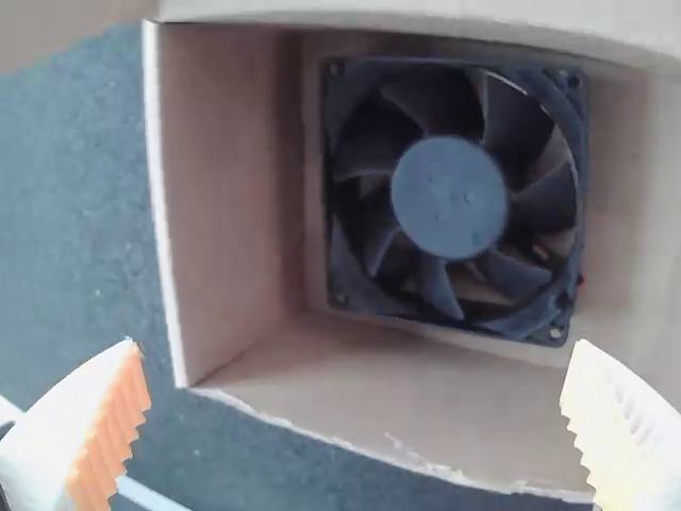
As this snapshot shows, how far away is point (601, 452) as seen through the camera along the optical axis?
108 millimetres

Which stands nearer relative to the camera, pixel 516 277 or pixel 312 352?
pixel 516 277

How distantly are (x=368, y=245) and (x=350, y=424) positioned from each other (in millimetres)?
75

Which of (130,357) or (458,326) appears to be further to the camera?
(458,326)

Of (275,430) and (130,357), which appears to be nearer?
(130,357)

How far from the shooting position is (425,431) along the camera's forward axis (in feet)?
0.620

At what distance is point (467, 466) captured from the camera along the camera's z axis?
17.1 centimetres

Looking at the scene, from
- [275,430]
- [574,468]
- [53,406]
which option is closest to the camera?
[53,406]

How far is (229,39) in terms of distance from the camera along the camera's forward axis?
0.190 meters

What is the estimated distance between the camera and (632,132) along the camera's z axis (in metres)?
0.192

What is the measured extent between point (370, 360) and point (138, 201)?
16.2 centimetres

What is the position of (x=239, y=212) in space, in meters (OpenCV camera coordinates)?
(-0.041, -0.021, 0.217)

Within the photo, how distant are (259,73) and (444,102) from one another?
7.1cm

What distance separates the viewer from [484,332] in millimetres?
220

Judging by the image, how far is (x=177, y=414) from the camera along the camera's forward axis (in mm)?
345

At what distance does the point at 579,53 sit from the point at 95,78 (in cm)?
25.9

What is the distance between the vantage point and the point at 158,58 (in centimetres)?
16.2

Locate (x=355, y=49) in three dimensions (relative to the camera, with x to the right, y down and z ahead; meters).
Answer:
(0.003, -0.091, 0.229)

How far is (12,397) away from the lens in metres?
0.454

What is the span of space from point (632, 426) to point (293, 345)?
0.531 feet

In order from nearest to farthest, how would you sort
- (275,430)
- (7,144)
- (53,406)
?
(53,406) → (275,430) → (7,144)

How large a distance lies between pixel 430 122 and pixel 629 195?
8.2cm

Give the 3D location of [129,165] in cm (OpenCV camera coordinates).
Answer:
(-12.2, -5.7, 30.2)
